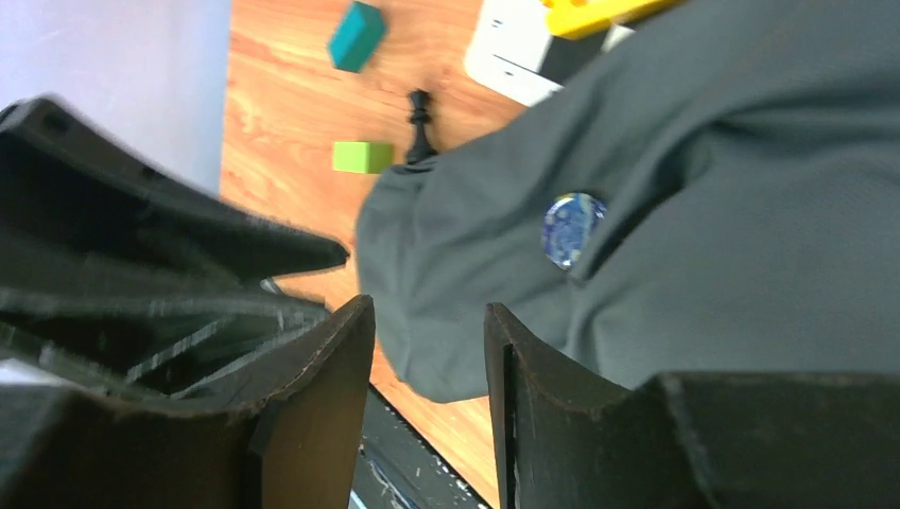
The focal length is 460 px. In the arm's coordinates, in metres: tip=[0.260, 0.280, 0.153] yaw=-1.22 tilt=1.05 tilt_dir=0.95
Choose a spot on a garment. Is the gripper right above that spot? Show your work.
Garment: pixel (723, 127)
Where the gripper would land: (580, 276)
Error right in the picture ≈ 0.064 m
Error up in the picture ≈ 0.060 m
Picture right, in the arm's axes = (cos(yaw), sin(yaw)) = (cos(-1.22), sin(-1.22)) = (0.344, -0.939)
Picture up, in the arm's axes = (-sin(yaw), cos(yaw)) = (0.939, 0.344)
Move = error right * picture right + error up * picture up = 0.064 * (0.344, -0.939) + 0.060 * (0.939, 0.344) = (0.078, -0.039) m
Goal = tip + move = (0.260, 0.280) + (0.078, -0.039) = (0.338, 0.241) m
Distance to move = sqrt(0.078^2 + (-0.039)^2) = 0.087 m
Lined up (within 0.02 m)? 0.087 >= 0.02, so no
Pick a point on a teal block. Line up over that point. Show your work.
Teal block: pixel (358, 36)
Where the gripper would land: (580, 276)
Error right in the picture ≈ -0.200 m
Error up in the picture ≈ 0.171 m
Picture right, in the arm's axes = (cos(yaw), sin(yaw)) = (cos(-1.22), sin(-1.22)) = (0.344, -0.939)
Picture up, in the arm's axes = (-sin(yaw), cos(yaw)) = (0.939, 0.344)
Move = error right * picture right + error up * picture up = -0.200 * (0.344, -0.939) + 0.171 * (0.939, 0.344) = (0.092, 0.247) m
Goal = tip + move = (0.260, 0.280) + (0.092, 0.247) = (0.352, 0.527) m
Distance to move = sqrt(0.092^2 + 0.247^2) = 0.264 m
Lined up to begin with (within 0.02 m)? 0.264 >= 0.02, so no
